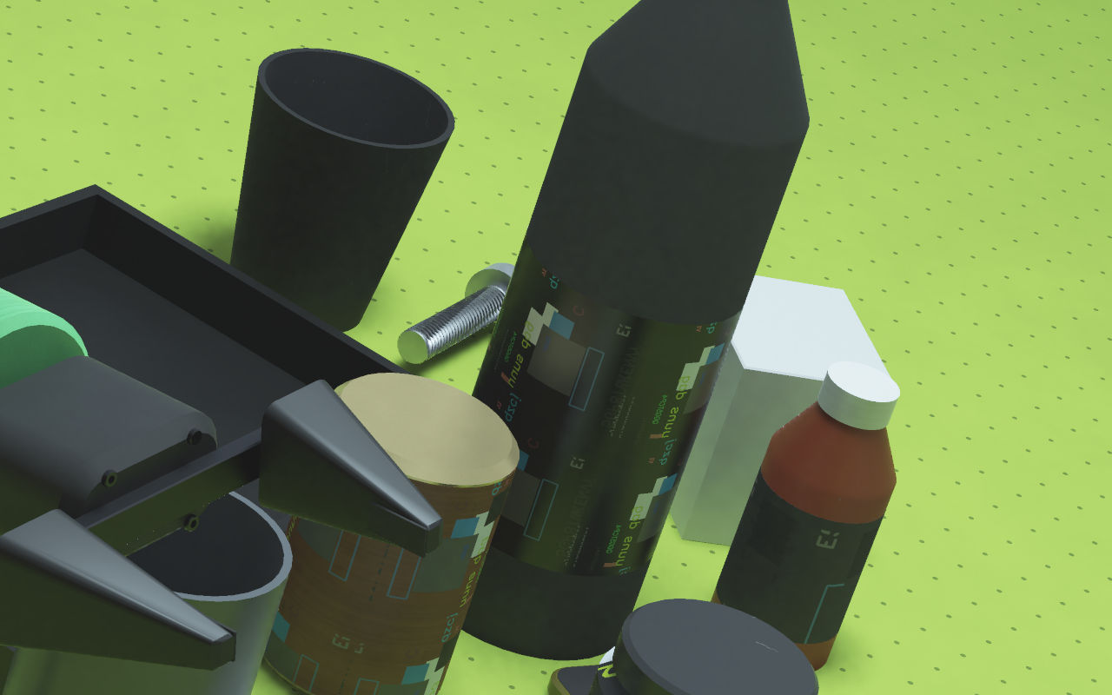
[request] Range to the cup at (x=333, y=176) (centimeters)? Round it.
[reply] 182 centimeters
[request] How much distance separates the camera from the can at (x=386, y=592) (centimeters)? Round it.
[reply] 158 centimeters
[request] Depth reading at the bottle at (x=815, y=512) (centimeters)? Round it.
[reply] 170 centimeters
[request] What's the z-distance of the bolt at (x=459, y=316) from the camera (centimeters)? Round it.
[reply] 187 centimeters
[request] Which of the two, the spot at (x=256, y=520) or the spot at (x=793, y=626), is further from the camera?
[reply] the spot at (x=793, y=626)
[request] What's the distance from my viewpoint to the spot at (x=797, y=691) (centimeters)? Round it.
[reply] 147 centimeters
